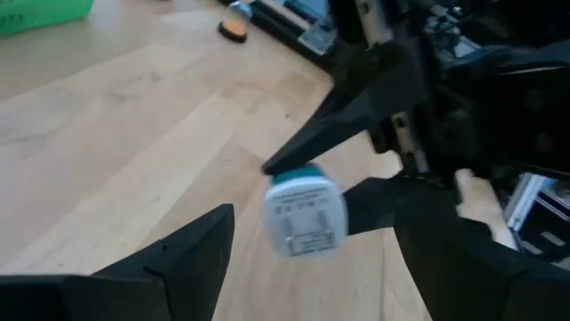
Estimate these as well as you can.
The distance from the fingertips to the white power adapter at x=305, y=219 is 0.5 centimeters.
